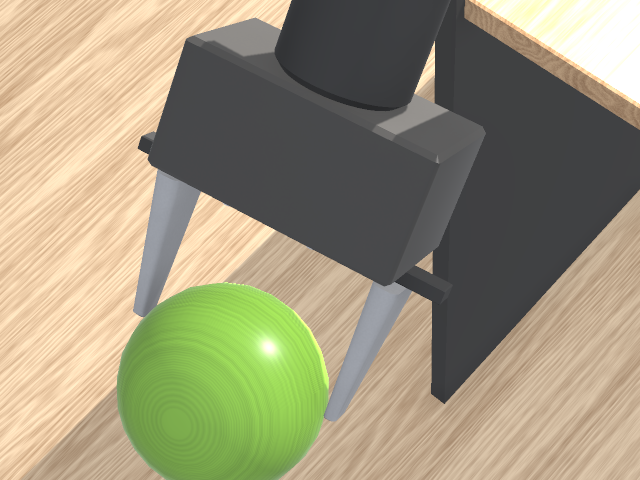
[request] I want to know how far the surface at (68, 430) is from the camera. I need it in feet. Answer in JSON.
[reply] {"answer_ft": 6}
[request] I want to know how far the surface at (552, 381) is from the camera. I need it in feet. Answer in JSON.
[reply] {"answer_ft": 6}
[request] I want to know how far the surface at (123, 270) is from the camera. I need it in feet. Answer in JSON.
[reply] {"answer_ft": 6}
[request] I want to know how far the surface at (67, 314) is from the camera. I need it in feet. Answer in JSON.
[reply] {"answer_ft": 6}
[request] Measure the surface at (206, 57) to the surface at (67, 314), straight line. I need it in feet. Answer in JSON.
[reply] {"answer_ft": 4}
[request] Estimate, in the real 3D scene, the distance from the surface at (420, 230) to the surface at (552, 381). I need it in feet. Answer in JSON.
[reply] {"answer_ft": 4}
